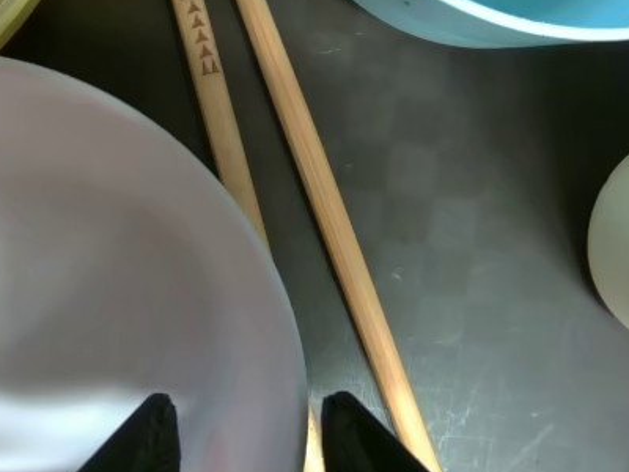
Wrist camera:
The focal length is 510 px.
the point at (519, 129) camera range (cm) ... 13.6
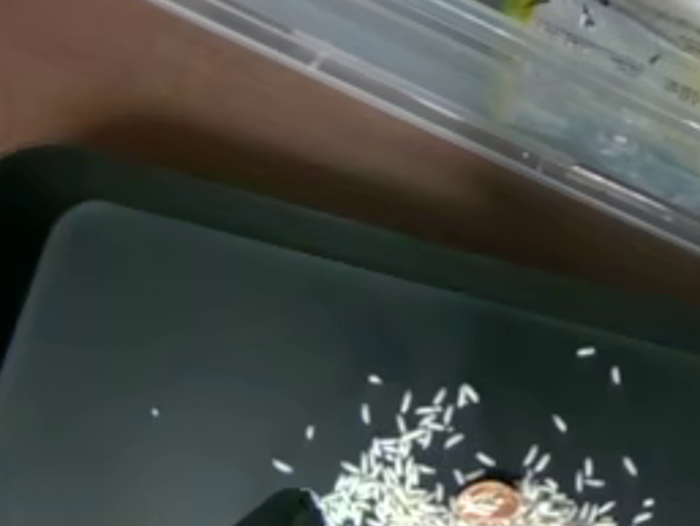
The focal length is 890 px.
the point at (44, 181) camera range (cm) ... 28.8
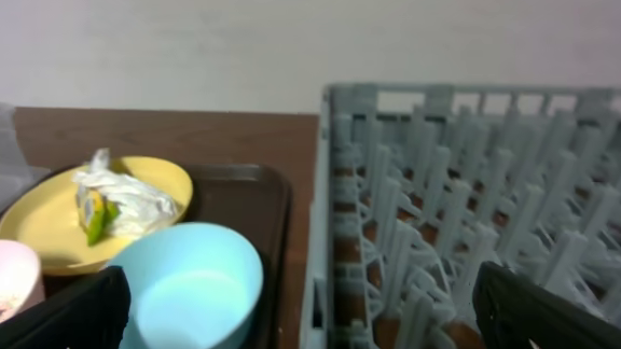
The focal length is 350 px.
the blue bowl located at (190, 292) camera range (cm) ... 28.1
